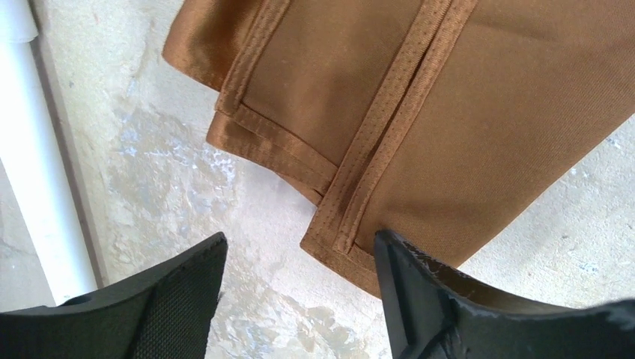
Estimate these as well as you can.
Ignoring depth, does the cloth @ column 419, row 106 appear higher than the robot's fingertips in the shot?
Yes
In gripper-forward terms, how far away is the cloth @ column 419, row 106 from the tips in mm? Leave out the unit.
29
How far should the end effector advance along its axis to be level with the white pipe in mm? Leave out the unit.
50
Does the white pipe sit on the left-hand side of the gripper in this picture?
Yes
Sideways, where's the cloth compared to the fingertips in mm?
right: 47
